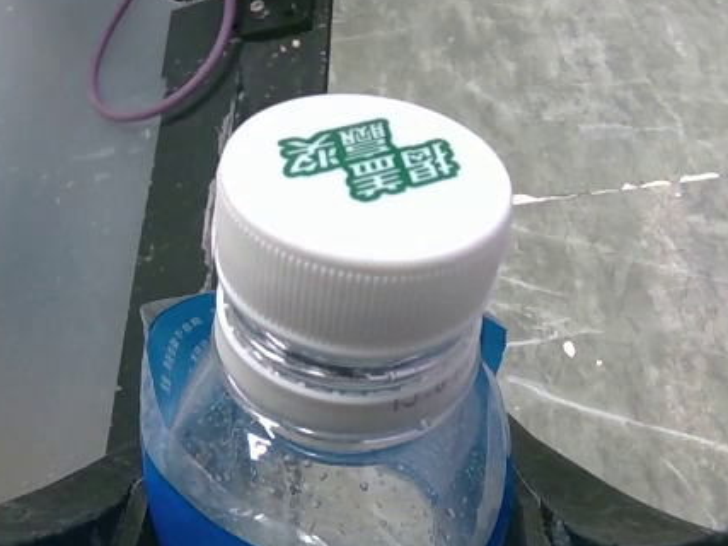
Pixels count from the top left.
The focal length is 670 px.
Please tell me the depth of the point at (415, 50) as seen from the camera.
About 430 millimeters
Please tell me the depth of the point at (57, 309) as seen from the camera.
About 426 millimeters
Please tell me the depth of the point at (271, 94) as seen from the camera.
About 448 millimeters
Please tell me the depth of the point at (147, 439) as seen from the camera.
About 92 millimeters
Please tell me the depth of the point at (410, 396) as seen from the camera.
About 71 millimeters
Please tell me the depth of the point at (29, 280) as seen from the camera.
About 444 millimeters
